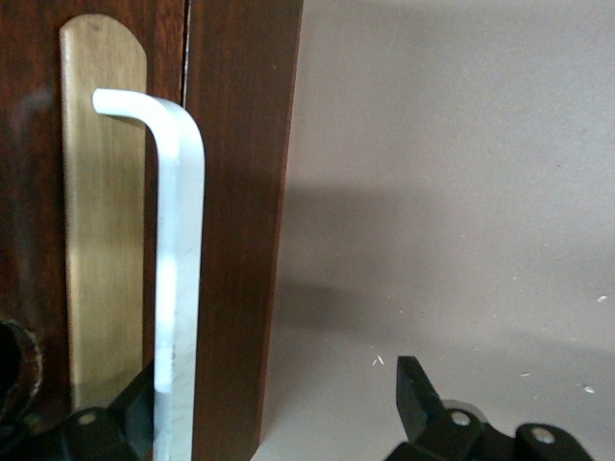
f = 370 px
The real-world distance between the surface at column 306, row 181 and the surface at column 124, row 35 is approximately 14.7 cm.
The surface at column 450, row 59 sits 20.8 cm from the camera.
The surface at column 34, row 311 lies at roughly 11.3 cm from the camera.
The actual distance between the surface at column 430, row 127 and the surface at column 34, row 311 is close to 20.7 cm.
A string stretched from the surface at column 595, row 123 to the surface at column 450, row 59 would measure 8.1 cm.
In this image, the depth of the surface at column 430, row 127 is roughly 21.8 cm.
